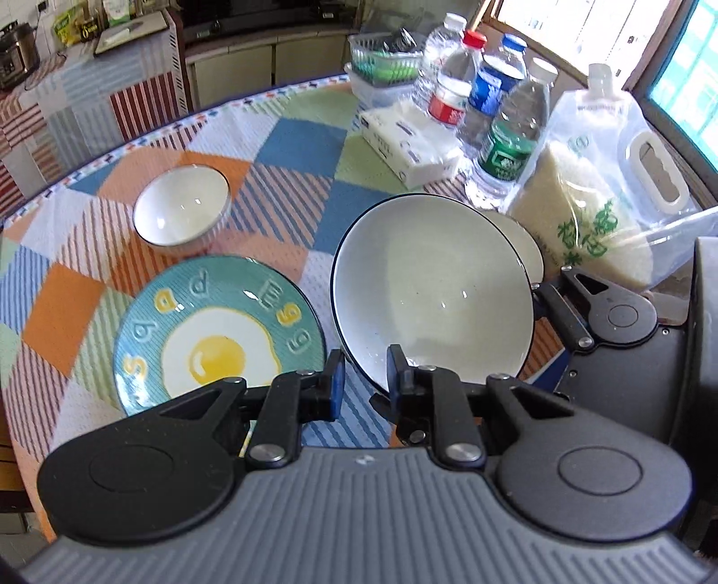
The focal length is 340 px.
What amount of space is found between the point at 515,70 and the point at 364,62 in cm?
27.2

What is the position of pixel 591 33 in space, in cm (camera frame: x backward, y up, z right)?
(-53.4, 63.5, 59.7)

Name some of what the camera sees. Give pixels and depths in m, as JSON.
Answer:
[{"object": "patchwork-patterned tablecloth", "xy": [287, 148], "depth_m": 0.473}, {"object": "teal fried-egg plate", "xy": [215, 332], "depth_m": 0.297}]

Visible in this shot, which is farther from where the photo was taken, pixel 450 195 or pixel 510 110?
pixel 450 195

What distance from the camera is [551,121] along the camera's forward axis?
1.070 feet

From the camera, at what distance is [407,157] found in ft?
1.382

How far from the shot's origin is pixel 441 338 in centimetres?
17.9

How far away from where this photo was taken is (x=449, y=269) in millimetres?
187

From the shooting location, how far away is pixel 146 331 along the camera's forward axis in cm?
27.4

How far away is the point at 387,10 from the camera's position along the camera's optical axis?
0.831 metres

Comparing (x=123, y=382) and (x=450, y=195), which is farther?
(x=450, y=195)

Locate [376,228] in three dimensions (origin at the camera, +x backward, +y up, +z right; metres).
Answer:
(-0.175, 0.025, 0.007)

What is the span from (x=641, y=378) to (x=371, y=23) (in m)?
1.224

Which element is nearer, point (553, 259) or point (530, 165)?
point (553, 259)

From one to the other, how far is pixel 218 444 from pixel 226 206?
31.4cm

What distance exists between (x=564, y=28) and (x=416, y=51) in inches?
19.56

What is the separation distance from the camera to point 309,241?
395 millimetres

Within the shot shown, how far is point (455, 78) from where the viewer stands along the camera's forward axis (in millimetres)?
408
